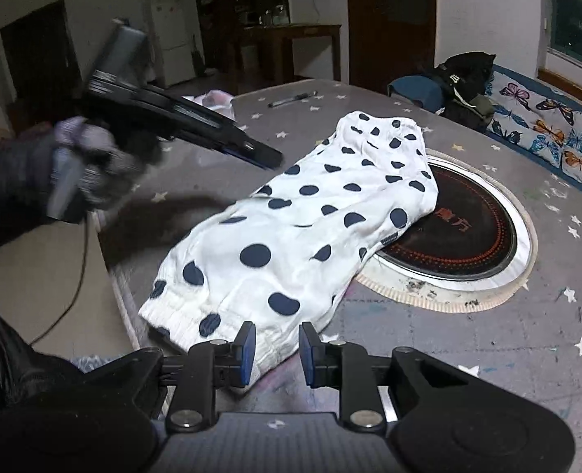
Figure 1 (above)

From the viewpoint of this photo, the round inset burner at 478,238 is 0.305m away.
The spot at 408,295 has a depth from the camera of 0.249m.
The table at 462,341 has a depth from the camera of 0.211m.
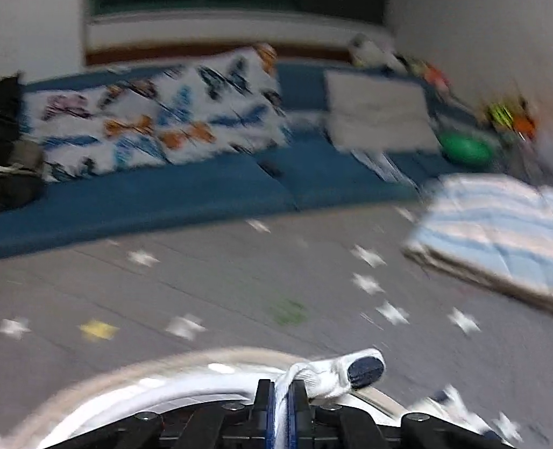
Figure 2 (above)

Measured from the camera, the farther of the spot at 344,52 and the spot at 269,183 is the spot at 344,52.
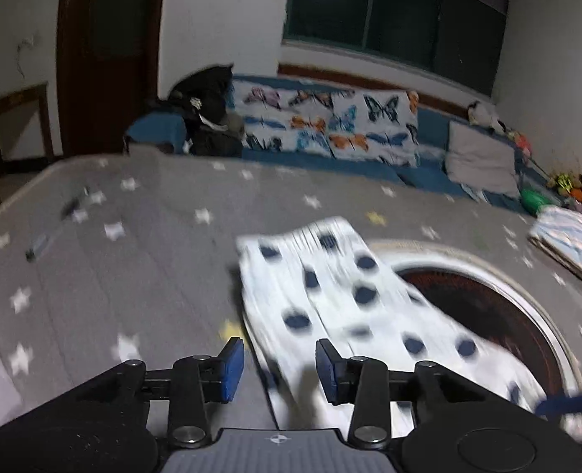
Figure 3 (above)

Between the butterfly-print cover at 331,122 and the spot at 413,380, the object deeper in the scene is the butterfly-print cover at 331,122.
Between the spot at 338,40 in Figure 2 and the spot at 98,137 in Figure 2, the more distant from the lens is the spot at 338,40 in Figure 2.
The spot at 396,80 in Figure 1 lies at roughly 1.389m from the camera.
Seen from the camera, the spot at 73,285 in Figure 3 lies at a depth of 0.216m.
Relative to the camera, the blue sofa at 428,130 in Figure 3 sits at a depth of 1.798m.
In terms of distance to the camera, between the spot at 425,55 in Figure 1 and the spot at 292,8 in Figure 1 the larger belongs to the spot at 292,8 in Figure 1.
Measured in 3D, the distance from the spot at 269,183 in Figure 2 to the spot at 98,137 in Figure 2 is 0.723m.
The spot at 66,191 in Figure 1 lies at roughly 0.217m from the camera.
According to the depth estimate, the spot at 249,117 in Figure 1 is 0.595m from the camera.
